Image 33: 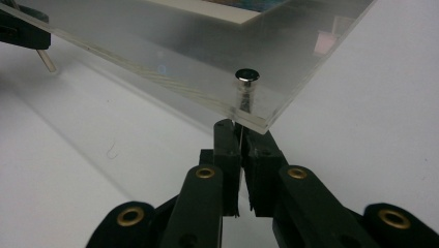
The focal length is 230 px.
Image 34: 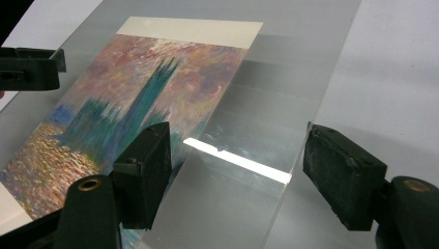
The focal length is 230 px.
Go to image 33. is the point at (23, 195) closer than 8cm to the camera No
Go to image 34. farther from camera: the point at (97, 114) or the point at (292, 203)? The farther one is the point at (97, 114).
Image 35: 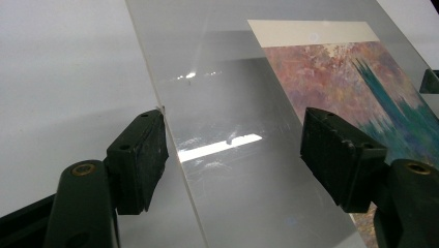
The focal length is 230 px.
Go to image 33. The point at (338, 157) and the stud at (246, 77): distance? Looks like 8.8cm.
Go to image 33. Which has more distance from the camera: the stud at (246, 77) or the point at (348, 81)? I'd go with the point at (348, 81).
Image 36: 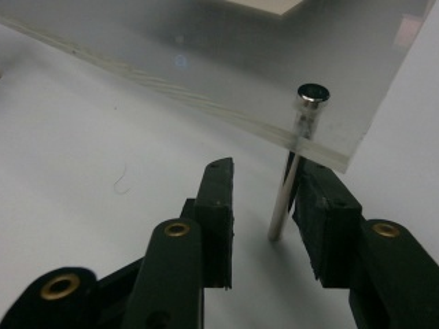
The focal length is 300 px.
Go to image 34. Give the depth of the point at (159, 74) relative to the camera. About 14.6cm.
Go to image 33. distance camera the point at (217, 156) The camera is 7.5cm from the point at (217, 156).
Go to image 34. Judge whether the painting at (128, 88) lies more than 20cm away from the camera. No
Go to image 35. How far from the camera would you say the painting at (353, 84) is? 15.0cm or so.
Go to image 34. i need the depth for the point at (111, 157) That's 11.7cm.
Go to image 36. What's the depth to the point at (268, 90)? The depth is 16.5cm.
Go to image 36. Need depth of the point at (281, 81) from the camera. About 16.9cm.
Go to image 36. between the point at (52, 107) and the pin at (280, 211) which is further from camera The point at (52, 107) is farther.
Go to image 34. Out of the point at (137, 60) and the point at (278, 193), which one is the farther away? the point at (137, 60)
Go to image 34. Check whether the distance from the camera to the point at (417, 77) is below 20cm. Yes
